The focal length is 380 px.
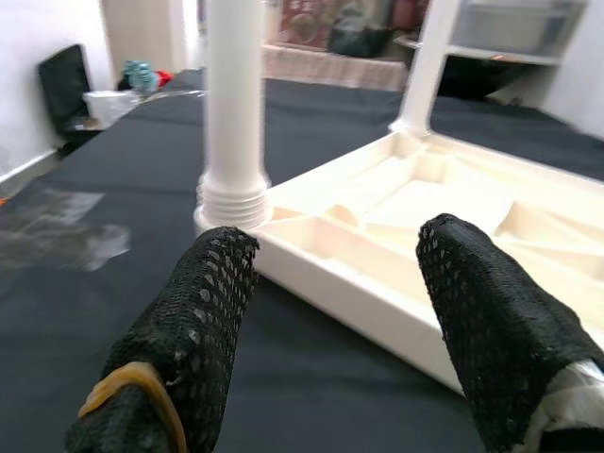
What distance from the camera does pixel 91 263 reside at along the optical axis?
0.858 feet

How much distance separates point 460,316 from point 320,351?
15.6 cm

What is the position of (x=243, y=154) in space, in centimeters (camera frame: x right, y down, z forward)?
(-3.6, -3.9, 22.2)

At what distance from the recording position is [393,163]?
438 millimetres

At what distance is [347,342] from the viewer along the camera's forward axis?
0.228 m

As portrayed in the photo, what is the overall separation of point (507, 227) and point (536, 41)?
74.1 centimetres

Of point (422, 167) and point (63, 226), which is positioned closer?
point (63, 226)

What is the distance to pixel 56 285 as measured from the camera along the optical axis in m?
0.242

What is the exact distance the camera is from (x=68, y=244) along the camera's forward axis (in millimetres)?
276

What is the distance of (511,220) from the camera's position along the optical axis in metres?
0.356

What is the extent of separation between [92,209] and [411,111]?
36.7cm

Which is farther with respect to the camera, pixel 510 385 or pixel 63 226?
pixel 63 226

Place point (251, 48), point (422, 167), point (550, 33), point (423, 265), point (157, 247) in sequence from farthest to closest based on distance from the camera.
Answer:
point (550, 33) → point (422, 167) → point (157, 247) → point (251, 48) → point (423, 265)

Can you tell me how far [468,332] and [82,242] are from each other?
0.285 metres

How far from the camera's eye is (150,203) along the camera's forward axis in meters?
0.336

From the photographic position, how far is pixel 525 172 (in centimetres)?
41.4

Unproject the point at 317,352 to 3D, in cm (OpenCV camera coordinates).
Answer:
(0.8, 7.6, 22.0)

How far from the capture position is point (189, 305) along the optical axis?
65 mm

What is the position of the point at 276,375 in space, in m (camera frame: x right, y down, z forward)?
(-0.015, 0.083, 0.204)

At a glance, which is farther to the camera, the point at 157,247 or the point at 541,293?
the point at 157,247

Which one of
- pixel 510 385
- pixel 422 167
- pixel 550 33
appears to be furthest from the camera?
pixel 550 33

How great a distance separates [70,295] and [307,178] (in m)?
0.198
